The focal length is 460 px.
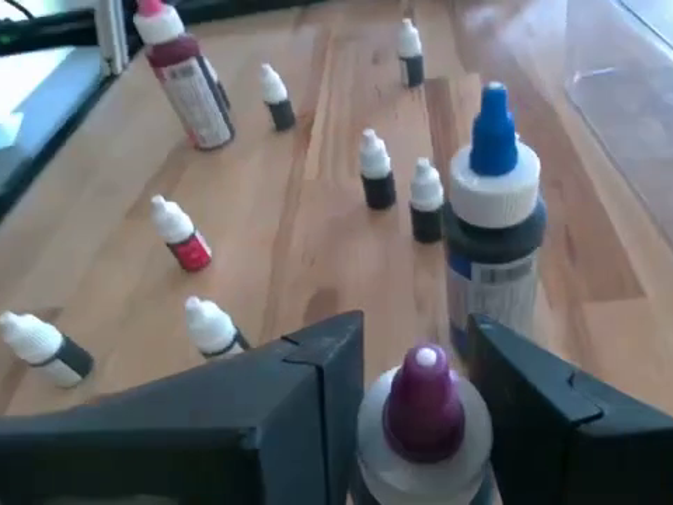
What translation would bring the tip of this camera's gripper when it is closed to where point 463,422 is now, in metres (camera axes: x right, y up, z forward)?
(0.002, -0.011, -0.029)

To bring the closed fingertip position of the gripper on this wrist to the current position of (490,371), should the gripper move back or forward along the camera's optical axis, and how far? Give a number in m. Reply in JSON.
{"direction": "back", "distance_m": 0.024}

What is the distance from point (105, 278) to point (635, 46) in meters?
0.416

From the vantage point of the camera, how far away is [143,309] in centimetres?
26.0

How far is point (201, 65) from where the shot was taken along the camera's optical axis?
0.321 metres

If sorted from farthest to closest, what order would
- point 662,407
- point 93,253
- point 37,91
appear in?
point 37,91
point 93,253
point 662,407

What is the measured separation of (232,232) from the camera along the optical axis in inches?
11.40

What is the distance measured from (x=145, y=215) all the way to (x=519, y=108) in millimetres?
270

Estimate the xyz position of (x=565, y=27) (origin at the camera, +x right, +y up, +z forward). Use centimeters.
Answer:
(20.0, 19.6, 38.0)

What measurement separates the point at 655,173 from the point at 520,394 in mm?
242

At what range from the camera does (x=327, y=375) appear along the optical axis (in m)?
0.068

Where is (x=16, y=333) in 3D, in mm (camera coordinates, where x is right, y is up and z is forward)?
(-139, -35, 210)

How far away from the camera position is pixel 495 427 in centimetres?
8.2

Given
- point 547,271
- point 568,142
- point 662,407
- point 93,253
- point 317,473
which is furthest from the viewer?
point 93,253

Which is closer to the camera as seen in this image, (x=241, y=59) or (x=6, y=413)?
(x=6, y=413)

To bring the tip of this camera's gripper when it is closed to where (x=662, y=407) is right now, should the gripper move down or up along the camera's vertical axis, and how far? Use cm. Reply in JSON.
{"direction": "down", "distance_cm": 4.1}

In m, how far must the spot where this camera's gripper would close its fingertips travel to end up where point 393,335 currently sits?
0.107

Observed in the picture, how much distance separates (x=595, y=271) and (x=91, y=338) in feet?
0.858

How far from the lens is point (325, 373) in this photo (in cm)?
6.7

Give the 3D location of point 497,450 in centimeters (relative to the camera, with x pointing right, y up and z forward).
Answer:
(3.0, -3.7, 8.2)

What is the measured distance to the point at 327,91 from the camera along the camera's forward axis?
1.272ft

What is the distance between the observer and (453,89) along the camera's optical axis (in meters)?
0.349

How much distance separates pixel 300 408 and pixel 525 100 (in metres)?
0.327

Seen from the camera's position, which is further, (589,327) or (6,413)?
(6,413)

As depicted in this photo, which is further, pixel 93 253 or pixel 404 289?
pixel 93 253

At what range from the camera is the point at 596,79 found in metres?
0.319

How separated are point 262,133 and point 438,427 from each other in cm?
32.1
